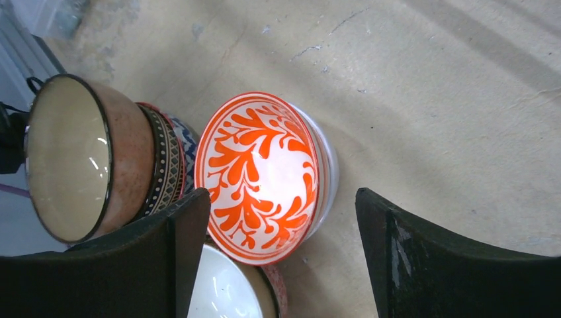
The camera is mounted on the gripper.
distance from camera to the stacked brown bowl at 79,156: 253 millimeters
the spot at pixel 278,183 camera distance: 232 millimeters
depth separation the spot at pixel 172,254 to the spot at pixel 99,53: 275 millimeters
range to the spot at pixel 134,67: 344 millimeters
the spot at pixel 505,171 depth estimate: 187 millimeters
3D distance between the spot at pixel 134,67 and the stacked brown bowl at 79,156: 142 millimeters
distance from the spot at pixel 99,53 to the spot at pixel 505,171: 458 millimeters
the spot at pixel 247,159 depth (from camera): 239 millimeters
